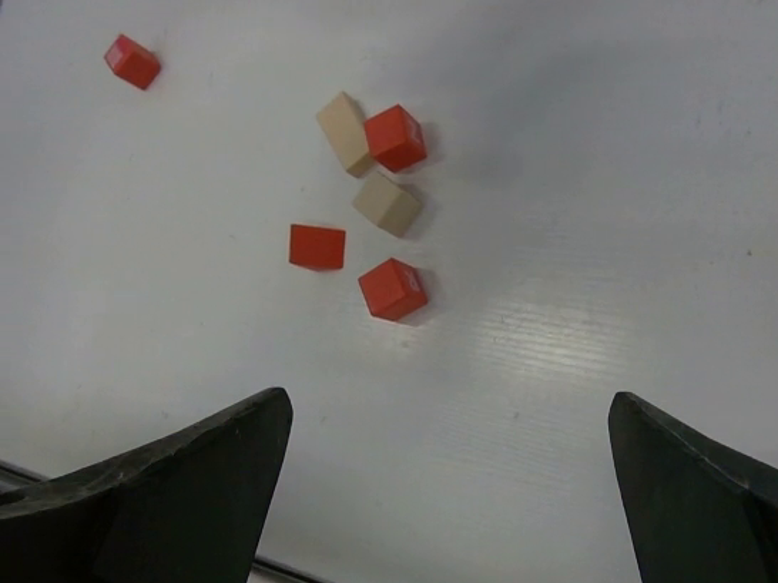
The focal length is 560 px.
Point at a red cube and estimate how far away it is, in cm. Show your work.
Location: (396, 147)
Endpoints: (382, 112), (408, 166)
Size in the image = √((408 - 382)² + (166 - 112)²) = 60 px
True size ≈ 3.9 cm
Depth = focal length · true size / size in the image = 560 · 3.9 / 60 = 36.4 cm
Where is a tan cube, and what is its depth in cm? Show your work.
Location: (381, 200)
Endpoints: (362, 188), (411, 222)
Size in the image = √((411 - 362)² + (222 - 188)²) = 60 px
True size ≈ 4.0 cm
Depth = focal length · true size / size in the image = 560 · 4.0 / 60 = 37.3 cm
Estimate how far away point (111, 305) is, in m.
0.509
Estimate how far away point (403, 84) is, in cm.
40.7
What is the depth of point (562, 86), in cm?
35.8
